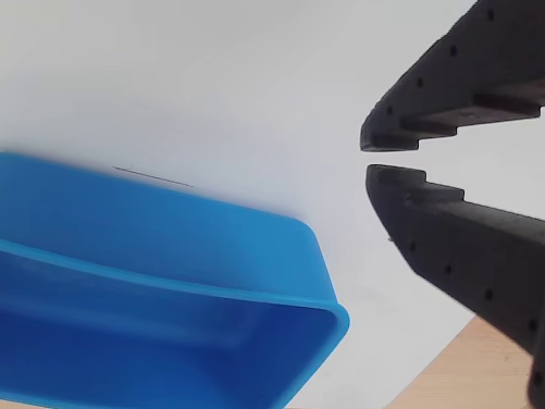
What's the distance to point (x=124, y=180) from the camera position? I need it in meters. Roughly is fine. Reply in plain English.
Relative to the camera, point (x=124, y=180) sits at a depth of 0.29 m.
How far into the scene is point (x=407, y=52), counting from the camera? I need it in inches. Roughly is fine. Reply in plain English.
Point (x=407, y=52) appears at a camera distance of 11 in.
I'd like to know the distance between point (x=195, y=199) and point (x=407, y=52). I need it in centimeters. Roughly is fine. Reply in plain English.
Straight-line distance, point (x=195, y=199) to point (x=407, y=52): 10 cm.
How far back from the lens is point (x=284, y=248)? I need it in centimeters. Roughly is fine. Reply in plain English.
Point (x=284, y=248) sits 29 cm from the camera.
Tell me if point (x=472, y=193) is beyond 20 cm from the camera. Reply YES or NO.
YES
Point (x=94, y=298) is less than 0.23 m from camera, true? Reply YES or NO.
NO
